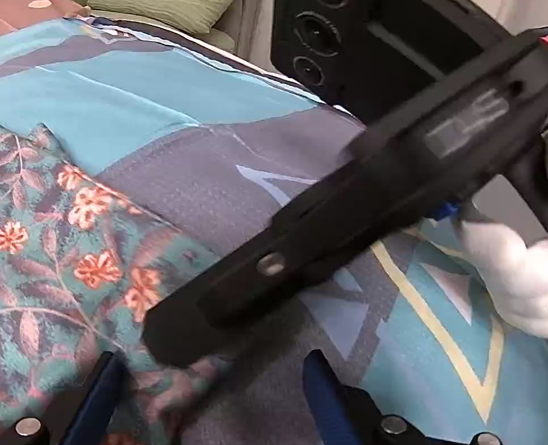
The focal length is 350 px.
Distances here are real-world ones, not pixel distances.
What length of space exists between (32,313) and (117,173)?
91 mm

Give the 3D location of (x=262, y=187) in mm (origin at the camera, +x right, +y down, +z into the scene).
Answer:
(-6, -20, 198)

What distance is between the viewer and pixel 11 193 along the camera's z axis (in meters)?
0.13

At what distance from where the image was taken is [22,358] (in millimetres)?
92

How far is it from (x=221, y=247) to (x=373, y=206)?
0.10 metres

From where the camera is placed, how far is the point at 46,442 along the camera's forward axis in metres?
0.05

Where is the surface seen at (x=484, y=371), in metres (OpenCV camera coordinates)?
(0.112, 0.070, 0.142)

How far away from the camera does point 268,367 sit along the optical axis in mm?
120

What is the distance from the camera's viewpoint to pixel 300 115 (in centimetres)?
36.7

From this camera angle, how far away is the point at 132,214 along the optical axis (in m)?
0.14

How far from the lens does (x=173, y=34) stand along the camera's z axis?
25.87 inches

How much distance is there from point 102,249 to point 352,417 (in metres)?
0.11

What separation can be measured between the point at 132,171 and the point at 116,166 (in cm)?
1.1

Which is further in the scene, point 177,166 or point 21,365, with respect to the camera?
point 177,166

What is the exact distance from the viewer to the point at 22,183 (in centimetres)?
13.6

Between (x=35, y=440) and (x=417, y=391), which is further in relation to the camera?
(x=417, y=391)

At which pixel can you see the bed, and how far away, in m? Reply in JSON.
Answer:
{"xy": [473, 354], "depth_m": 0.148}

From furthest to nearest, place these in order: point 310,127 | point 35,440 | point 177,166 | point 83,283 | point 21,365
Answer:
point 310,127
point 177,166
point 83,283
point 21,365
point 35,440
